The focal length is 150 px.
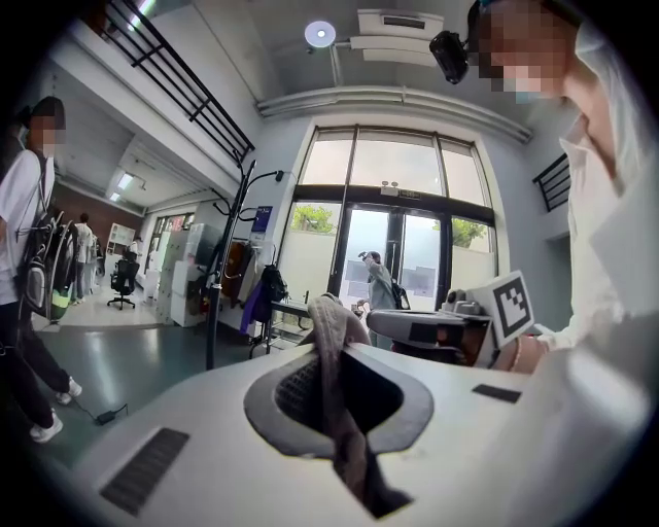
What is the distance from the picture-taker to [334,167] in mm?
2569

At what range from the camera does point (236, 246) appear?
186.9 centimetres

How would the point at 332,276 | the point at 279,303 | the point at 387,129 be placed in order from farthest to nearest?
the point at 387,129 → the point at 332,276 → the point at 279,303

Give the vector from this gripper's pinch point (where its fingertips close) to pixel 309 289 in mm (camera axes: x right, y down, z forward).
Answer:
(-336, 323, 2147)

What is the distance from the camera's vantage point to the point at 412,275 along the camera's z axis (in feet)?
6.747

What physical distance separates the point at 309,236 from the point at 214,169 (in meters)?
1.889

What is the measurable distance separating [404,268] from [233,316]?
263.7 centimetres

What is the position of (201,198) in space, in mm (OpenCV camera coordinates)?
(-2806, -1429, 2615)

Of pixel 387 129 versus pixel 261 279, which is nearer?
pixel 261 279

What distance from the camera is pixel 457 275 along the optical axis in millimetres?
1941

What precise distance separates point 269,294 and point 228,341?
100.9cm

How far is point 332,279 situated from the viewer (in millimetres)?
2205

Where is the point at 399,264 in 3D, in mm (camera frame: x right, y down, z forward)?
(954, -4, 2099)

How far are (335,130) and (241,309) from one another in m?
3.897

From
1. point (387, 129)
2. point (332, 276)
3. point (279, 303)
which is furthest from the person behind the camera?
point (387, 129)

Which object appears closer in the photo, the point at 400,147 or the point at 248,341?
the point at 248,341

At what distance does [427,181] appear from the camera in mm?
2255

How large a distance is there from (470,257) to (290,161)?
336.3 centimetres

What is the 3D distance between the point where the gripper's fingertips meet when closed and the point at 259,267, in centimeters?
201.7

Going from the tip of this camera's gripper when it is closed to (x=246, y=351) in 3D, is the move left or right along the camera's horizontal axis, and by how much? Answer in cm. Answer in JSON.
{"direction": "left", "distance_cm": 113.2}

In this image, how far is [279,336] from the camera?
2183 mm

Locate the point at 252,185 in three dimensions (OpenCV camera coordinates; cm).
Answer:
(-142.0, -141.8, 244.9)

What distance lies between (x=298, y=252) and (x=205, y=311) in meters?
1.694

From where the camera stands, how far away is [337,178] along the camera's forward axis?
2503 millimetres

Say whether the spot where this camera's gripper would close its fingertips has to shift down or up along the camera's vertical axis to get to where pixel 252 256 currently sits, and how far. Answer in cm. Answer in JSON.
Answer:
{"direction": "up", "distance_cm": 14.8}

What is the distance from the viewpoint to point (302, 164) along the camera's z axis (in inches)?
101.98

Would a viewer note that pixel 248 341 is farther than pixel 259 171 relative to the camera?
No
